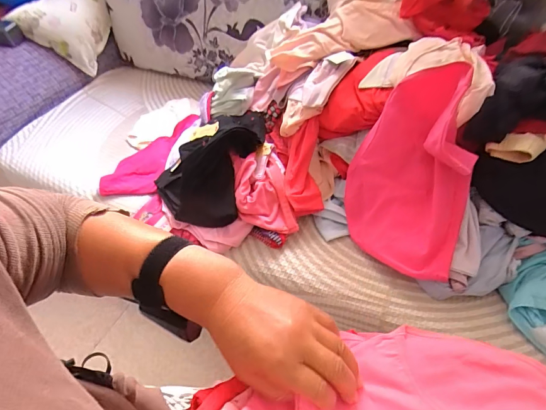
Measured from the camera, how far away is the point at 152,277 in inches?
12.82

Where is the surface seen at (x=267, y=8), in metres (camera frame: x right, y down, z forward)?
(-0.014, -0.471, 0.848)

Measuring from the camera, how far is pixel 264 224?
0.597 meters

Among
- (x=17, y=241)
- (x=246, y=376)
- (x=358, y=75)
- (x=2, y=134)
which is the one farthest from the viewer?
(x=2, y=134)

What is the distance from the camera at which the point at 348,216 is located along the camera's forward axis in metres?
0.604

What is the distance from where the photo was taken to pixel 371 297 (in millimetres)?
532

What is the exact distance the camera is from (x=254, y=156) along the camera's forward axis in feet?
2.093

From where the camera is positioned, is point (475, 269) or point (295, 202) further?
point (295, 202)

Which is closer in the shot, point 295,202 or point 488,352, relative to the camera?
point 488,352

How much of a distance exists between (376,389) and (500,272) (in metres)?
0.292

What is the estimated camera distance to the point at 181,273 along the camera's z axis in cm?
31.5

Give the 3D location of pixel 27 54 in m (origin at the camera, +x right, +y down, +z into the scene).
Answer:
(-0.659, -0.403, 0.944)

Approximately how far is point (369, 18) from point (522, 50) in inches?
10.97

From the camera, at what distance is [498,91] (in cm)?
49.6

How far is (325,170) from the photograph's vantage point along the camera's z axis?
66.5 cm

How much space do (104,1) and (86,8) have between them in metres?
0.052

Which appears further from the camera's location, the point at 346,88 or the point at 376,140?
the point at 346,88

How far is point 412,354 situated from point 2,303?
342mm

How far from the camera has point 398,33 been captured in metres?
0.658

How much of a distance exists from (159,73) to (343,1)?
62.5 centimetres

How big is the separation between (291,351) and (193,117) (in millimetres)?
662

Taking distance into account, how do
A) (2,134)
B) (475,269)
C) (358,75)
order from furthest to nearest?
(2,134) > (358,75) > (475,269)

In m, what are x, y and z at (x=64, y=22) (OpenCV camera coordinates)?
(-0.566, -0.495, 0.956)
